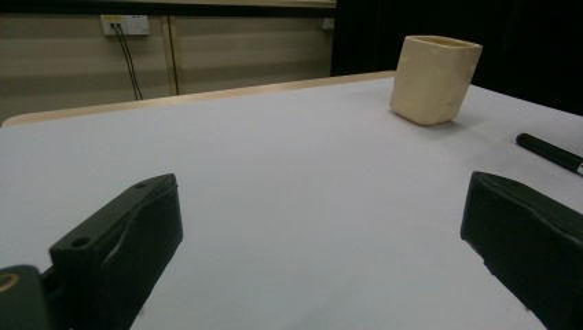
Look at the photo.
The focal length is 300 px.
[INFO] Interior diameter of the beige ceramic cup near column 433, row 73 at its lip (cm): 8.2
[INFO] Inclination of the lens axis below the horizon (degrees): 32
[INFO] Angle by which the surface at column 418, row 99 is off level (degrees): 87
